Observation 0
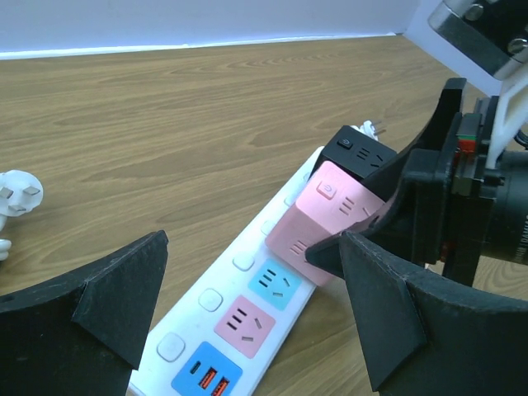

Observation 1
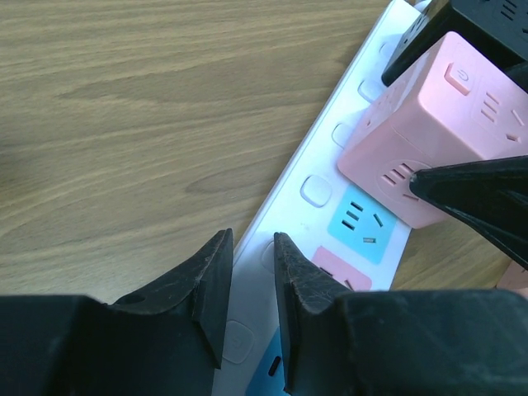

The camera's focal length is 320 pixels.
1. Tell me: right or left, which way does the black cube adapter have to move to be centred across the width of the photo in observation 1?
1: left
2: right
1
